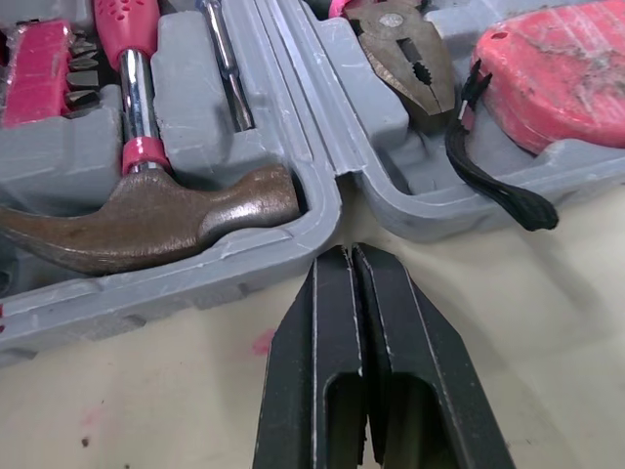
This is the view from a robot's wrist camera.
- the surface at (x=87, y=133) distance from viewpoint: 10 cm
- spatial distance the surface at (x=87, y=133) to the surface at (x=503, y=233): 12 cm
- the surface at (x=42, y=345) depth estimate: 8 cm
